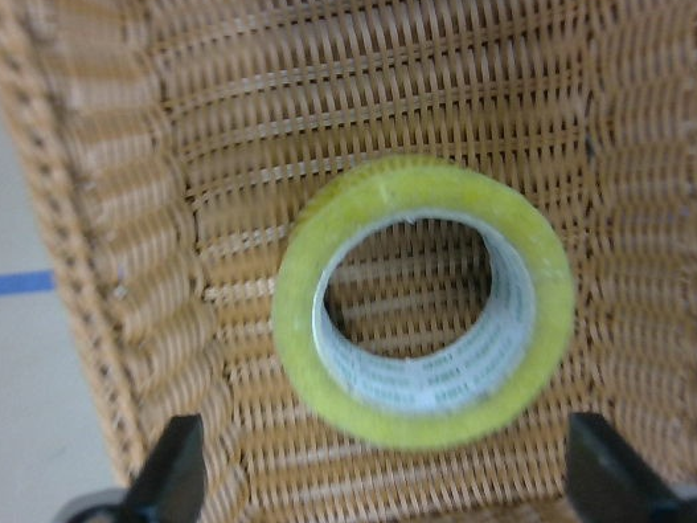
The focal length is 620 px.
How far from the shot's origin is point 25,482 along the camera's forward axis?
0.32 m

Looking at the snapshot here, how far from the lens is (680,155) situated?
23.3 cm

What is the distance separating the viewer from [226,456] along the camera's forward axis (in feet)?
0.94

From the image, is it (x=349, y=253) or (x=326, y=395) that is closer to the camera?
(x=326, y=395)

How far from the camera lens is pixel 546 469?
1.014 feet

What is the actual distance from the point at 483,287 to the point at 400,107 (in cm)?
8.8

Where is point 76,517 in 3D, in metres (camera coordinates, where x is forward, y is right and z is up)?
(0.096, -0.043, -0.041)

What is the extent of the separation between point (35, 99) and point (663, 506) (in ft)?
0.67

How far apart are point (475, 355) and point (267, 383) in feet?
0.32

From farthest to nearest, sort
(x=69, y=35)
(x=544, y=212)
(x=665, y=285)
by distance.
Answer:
(x=544, y=212) → (x=665, y=285) → (x=69, y=35)

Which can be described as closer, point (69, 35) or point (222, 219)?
point (69, 35)

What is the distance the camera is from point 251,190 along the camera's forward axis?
266mm

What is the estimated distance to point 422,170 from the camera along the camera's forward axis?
0.714ft

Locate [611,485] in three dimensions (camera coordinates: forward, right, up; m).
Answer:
(0.120, 0.051, -0.044)

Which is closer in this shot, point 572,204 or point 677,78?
point 677,78

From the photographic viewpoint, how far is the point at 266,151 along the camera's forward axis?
0.26 meters

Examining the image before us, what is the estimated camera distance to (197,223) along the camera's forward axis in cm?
26.8

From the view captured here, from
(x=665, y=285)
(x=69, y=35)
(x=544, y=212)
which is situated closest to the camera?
(x=69, y=35)

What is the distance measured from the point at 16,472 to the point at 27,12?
9.22 inches

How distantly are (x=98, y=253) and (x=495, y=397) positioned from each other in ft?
0.52

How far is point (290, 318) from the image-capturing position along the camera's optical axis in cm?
22.9

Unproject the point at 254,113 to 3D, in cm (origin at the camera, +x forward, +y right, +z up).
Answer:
(25.9, -3.9, 6.2)

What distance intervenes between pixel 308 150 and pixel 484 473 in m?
0.18
